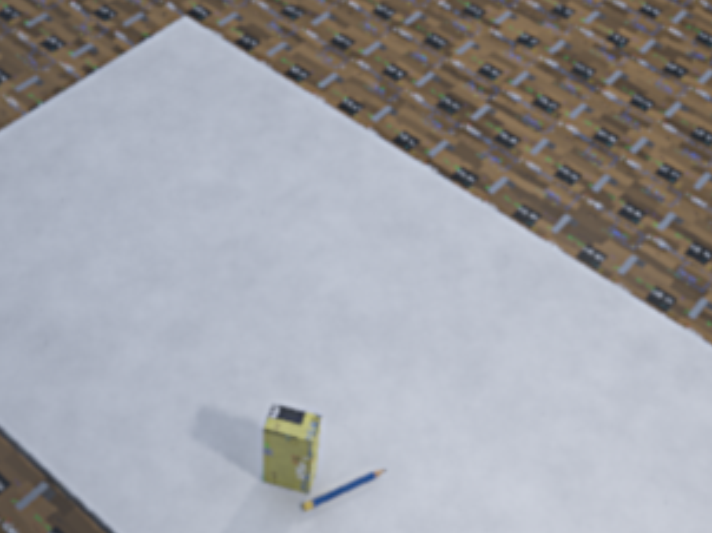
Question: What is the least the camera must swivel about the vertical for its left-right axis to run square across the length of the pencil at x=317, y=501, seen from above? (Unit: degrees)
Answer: 56 degrees

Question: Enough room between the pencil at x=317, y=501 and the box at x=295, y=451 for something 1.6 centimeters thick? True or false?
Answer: false

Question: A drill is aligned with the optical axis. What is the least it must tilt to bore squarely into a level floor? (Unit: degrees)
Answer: 39 degrees

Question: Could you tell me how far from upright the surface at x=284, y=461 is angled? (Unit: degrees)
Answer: 0 degrees

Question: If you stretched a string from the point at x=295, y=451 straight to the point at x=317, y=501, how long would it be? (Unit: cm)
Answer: 7.9 centimeters

